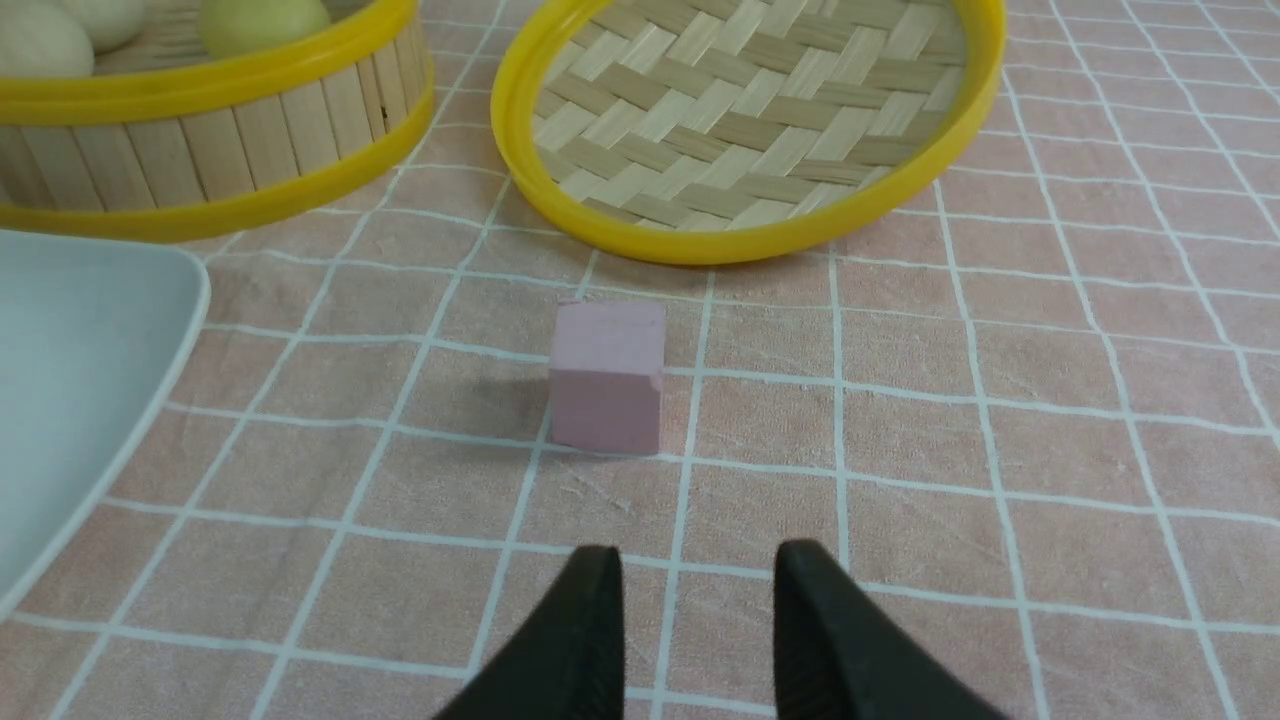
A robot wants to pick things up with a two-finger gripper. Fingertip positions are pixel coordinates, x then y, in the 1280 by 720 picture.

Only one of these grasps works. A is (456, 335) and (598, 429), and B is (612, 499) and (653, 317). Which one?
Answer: B

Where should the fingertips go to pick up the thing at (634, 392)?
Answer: [[523, 397], [696, 399]]

